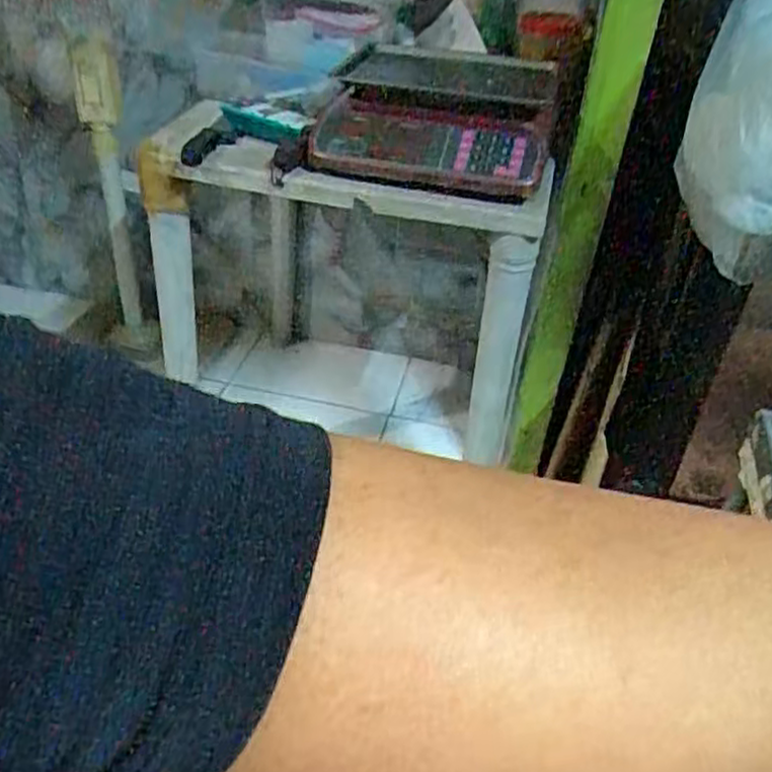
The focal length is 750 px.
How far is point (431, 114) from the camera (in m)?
1.10
